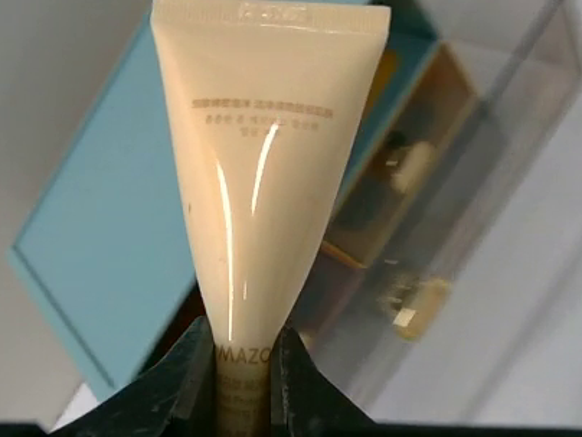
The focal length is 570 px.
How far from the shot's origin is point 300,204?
0.125 m

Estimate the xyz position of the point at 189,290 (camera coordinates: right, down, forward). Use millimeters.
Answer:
(-63, 45, 348)

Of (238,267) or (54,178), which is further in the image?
(54,178)

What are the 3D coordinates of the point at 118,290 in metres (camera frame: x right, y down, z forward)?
(-0.120, 0.050, 0.387)

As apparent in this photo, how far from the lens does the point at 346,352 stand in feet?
1.605

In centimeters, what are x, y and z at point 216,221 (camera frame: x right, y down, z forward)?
(-1.6, 0.1, 12.3)

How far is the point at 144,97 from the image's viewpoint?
0.462 m

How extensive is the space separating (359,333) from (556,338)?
0.155 m

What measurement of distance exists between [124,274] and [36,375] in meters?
0.408

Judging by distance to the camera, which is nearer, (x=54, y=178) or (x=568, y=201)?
(x=568, y=201)

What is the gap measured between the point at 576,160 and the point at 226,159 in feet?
1.425

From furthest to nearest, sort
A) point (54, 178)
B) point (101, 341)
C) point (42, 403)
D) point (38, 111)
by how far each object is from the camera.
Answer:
1. point (42, 403)
2. point (38, 111)
3. point (54, 178)
4. point (101, 341)

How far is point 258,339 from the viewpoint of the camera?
118 millimetres

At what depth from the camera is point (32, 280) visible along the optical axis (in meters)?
0.457

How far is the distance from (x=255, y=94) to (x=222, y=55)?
0.012 m

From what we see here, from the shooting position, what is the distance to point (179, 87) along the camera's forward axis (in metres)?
0.130

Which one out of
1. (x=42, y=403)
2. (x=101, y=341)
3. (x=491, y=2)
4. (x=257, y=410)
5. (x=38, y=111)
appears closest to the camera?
(x=257, y=410)

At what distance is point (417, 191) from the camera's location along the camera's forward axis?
423 mm

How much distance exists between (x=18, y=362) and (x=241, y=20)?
0.670m

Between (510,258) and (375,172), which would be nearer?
(375,172)

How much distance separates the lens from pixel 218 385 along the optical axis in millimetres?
114

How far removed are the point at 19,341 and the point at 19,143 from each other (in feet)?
0.815

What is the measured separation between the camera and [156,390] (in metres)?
0.092
